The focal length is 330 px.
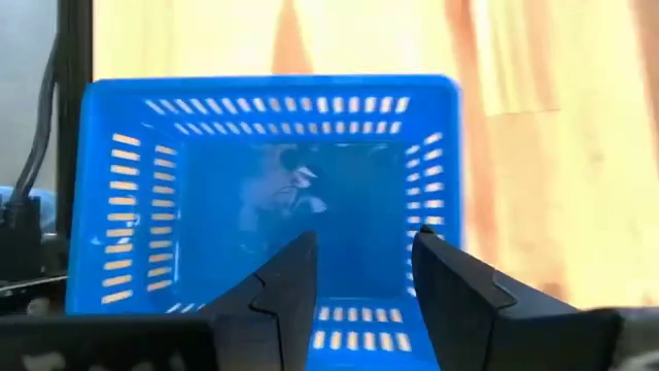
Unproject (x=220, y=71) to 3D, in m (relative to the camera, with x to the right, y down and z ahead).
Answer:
(-0.068, -0.067, 0.193)

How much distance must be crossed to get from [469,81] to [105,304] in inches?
8.20

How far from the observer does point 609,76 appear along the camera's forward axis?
0.180m

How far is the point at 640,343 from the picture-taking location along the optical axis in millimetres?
36

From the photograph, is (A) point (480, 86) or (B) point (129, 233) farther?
(A) point (480, 86)

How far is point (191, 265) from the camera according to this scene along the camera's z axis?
0.608 ft

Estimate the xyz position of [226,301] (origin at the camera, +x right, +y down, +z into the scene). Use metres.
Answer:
(-0.020, 0.021, 0.061)

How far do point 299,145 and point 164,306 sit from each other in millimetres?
112

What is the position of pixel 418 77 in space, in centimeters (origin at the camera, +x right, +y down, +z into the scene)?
(3.1, -4.1, 12.7)

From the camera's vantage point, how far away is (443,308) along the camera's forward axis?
0.270 ft

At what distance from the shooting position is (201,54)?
195 mm

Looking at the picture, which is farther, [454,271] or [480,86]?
[480,86]

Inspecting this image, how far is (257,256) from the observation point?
0.599 feet

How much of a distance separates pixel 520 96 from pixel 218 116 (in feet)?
0.523

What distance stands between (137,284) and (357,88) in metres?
0.139

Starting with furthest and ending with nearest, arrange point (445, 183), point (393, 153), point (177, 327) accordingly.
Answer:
point (393, 153) → point (445, 183) → point (177, 327)

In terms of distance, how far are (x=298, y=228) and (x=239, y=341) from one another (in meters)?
0.143

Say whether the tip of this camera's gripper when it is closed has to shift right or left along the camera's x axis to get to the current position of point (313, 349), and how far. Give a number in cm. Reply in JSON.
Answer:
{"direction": "left", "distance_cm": 2.0}

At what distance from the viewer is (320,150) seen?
0.185 m

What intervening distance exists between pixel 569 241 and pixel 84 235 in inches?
8.96

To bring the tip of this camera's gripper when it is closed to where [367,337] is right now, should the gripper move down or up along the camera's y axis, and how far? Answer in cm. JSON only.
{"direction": "down", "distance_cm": 4.8}

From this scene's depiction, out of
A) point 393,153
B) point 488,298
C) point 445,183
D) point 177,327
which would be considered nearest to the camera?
point 177,327

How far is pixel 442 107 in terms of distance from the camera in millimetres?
136

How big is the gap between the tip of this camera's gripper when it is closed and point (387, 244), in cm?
7.1

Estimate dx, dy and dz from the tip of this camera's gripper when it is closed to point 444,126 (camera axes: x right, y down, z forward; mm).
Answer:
(34, -43, 29)

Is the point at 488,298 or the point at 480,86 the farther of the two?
the point at 480,86

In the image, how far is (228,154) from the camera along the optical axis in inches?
7.42
